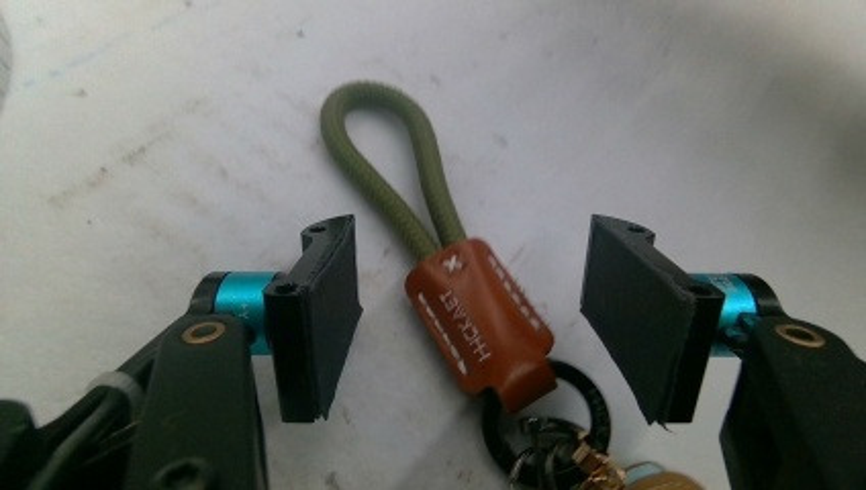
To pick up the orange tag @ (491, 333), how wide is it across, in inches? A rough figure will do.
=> 1 inch
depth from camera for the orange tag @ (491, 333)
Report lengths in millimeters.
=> 100 millimeters
